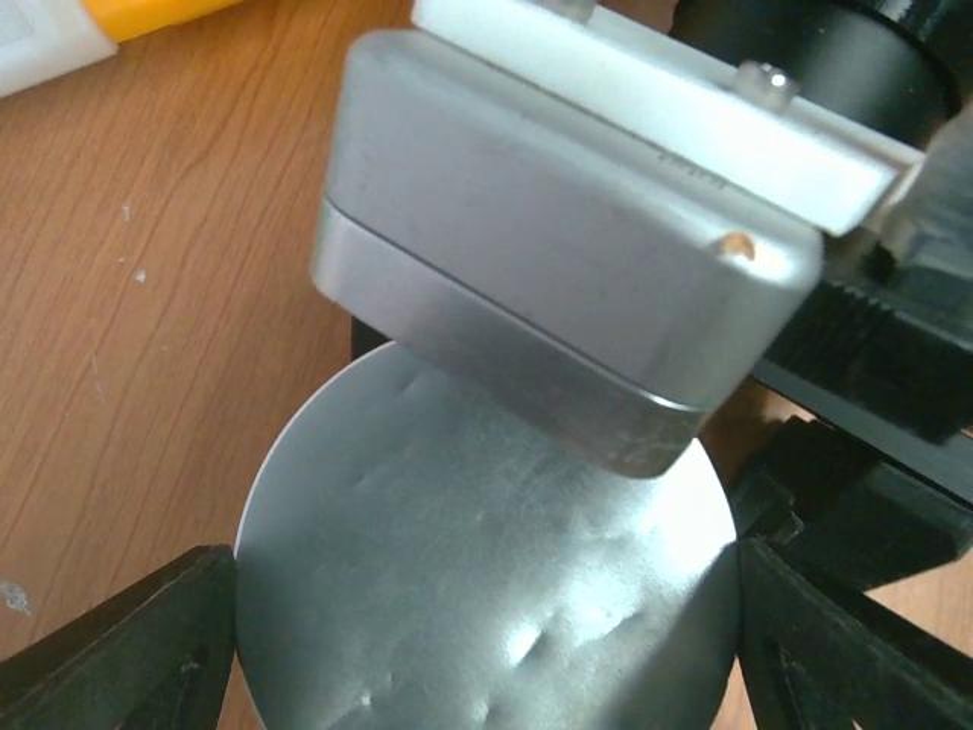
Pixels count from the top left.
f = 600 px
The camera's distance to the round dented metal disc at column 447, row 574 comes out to 9cm.
